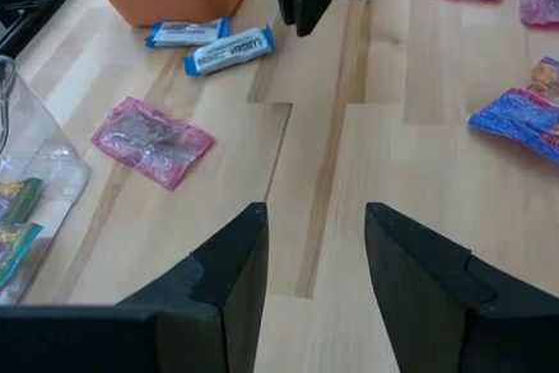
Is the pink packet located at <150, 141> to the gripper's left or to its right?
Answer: Left.
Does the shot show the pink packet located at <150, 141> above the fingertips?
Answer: Yes.
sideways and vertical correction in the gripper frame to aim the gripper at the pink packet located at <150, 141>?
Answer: Left: 12.0 cm, then down: 5.9 cm.
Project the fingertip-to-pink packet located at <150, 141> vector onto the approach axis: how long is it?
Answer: 23.1 cm.
